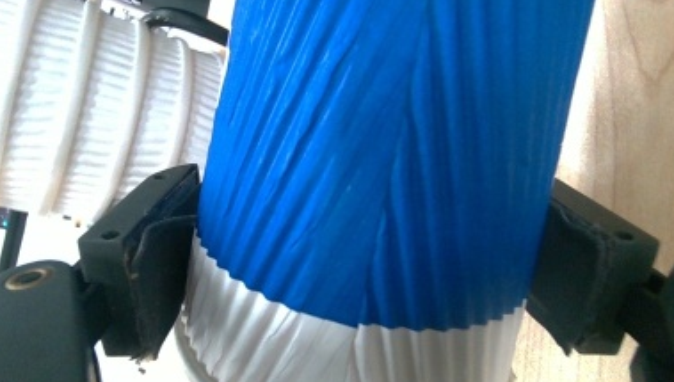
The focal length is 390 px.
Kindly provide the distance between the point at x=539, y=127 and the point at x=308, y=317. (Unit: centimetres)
around 4.7 cm

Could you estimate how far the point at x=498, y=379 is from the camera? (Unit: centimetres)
around 6.9 cm

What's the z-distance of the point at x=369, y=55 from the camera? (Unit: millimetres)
around 51 mm

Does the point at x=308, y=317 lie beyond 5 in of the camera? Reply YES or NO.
NO

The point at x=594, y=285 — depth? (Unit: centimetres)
around 7.3 cm

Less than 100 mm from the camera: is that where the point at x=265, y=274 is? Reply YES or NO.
YES

